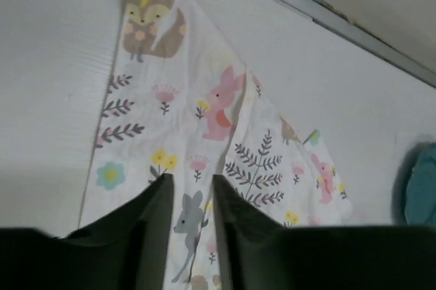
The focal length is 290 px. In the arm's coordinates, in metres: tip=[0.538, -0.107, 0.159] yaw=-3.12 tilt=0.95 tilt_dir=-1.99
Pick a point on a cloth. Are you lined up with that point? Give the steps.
Cloth: pixel (187, 92)
Going straight down, the gripper lands at: (122, 157)
Offset right in the picture ≈ 0.066 m
Offset up in the picture ≈ 0.064 m
Picture right, in the arm's axes = (cos(yaw), sin(yaw)) = (cos(-3.12), sin(-3.12)) = (-1.000, -0.022)
Picture up, in the arm's axes = (-sin(yaw), cos(yaw)) = (0.022, -1.000)
Move = offset right × picture right + offset up × picture up = 0.066 × (-1.000, -0.022) + 0.064 × (0.022, -1.000) = (-0.065, -0.065) m
Target = tip + move = (0.538, -0.107) + (-0.065, -0.065) = (0.473, -0.172) m
Length of the move = √((-0.065)² + (-0.065)²) = 0.092 m
Lined up (within 0.02 m)? 0.092 ≥ 0.02, so no
